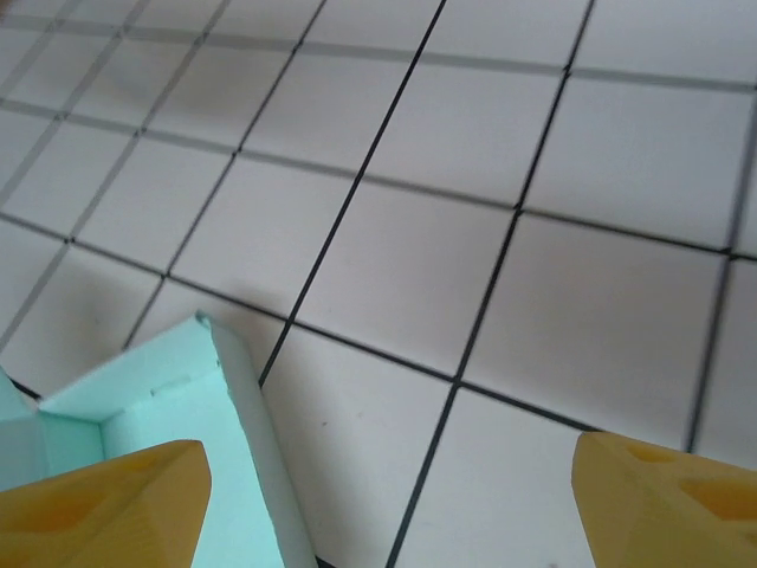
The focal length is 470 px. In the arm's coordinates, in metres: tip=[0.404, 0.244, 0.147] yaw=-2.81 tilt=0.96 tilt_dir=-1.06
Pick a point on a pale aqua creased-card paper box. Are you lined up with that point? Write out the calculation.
Pale aqua creased-card paper box: at (185, 385)
Going straight down, the gripper lands at: (461, 496)
Error right in the image ≈ -0.152 m
Error up in the image ≈ 0.062 m
Image right, in the arm's axes = (cos(yaw), sin(yaw)) = (cos(-2.81), sin(-2.81)) = (-0.946, -0.326)
Image up, in the arm's axes = (-sin(yaw), cos(yaw)) = (0.326, -0.946)
Move = error right · image right + error up · image up = -0.152 · (-0.946, -0.326) + 0.062 · (0.326, -0.946) = (0.164, -0.009) m
New position = tip + move = (0.404, 0.244) + (0.164, -0.009) = (0.568, 0.235) m
Length of the move = √(0.164² + (-0.009)²) = 0.164 m
Lined up (within 0.02 m)? 0.164 ≥ 0.02, so no
